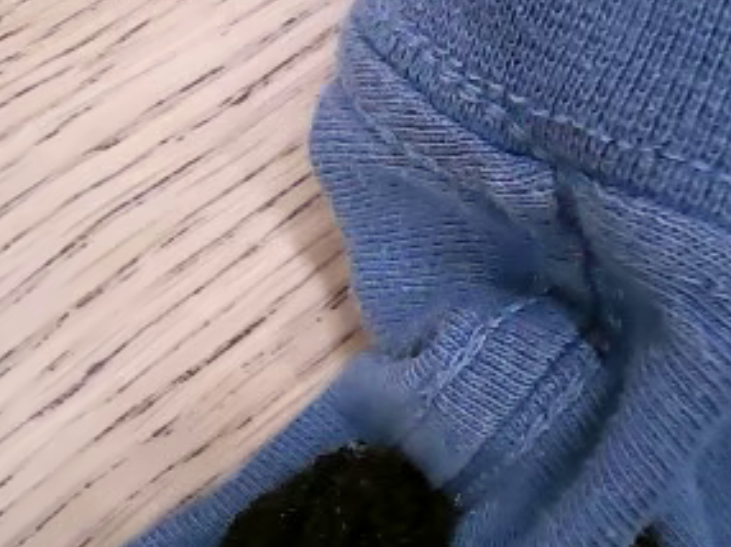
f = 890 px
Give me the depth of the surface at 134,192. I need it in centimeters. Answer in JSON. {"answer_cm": 8.6}
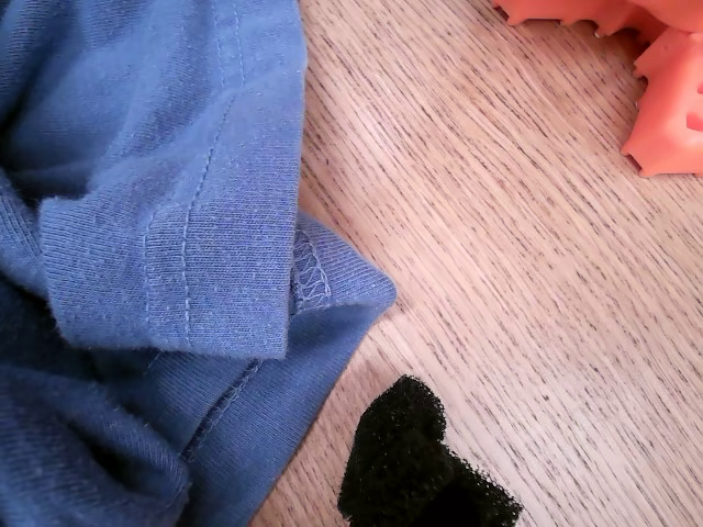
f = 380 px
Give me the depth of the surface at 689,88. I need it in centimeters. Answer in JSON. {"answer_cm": 8.8}
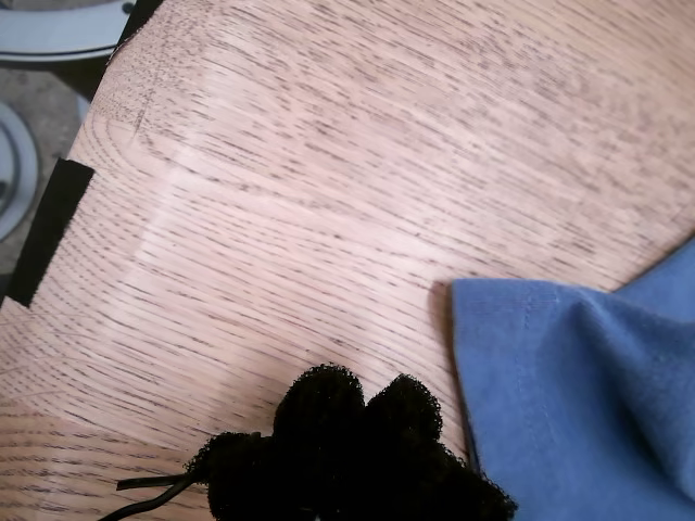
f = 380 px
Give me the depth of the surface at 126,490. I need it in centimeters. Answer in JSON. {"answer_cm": 10.8}
